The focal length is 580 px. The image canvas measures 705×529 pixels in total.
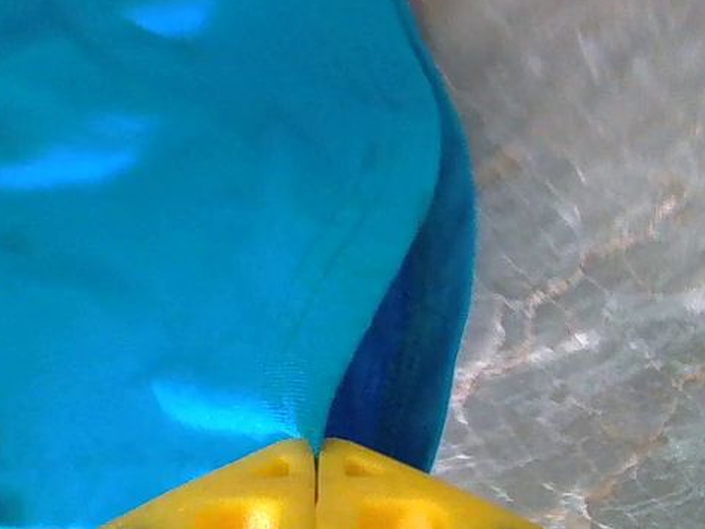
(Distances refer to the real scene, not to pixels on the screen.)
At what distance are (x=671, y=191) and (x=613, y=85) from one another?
32 millimetres

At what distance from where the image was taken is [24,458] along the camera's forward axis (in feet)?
0.724

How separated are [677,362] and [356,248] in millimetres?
98

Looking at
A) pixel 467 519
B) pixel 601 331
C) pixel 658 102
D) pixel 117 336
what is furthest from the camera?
pixel 117 336

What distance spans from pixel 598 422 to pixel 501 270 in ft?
0.187

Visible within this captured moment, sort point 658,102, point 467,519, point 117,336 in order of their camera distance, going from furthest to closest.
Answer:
1. point 117,336
2. point 658,102
3. point 467,519

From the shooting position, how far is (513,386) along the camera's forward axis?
0.608 ft

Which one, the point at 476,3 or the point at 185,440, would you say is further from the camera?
the point at 185,440

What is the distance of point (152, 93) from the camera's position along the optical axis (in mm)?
172

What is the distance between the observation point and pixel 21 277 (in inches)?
8.02

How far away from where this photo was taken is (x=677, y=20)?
14.6 centimetres

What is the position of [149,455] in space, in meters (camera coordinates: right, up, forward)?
(-0.074, -0.070, 0.210)

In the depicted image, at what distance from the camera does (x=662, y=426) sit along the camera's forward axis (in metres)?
0.180

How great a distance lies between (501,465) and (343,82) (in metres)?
0.132

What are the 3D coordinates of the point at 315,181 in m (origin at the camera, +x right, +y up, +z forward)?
(-0.011, 0.025, 0.172)

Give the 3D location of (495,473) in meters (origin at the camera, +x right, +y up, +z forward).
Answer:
(0.047, -0.069, 0.196)

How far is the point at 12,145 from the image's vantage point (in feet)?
0.616

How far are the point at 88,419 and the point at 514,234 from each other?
16.6 centimetres

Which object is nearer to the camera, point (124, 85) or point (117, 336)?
point (124, 85)

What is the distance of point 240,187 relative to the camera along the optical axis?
17.8cm

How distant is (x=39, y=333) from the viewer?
20.8cm

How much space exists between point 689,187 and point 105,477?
217mm

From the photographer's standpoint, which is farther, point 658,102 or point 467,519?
point 658,102
